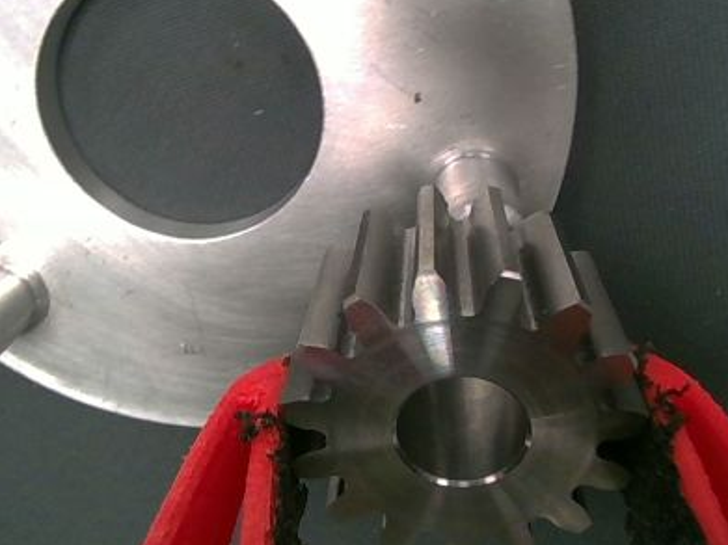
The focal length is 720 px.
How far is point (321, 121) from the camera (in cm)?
13.2
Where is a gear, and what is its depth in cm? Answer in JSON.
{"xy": [462, 367], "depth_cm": 7.9}
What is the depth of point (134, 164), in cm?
13.6
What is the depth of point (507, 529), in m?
0.085
